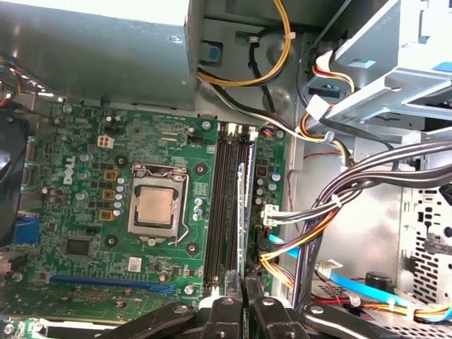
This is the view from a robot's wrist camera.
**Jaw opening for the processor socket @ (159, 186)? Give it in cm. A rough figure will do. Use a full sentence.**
The real-world width of the processor socket @ (159, 186) is close to 5 centimetres.

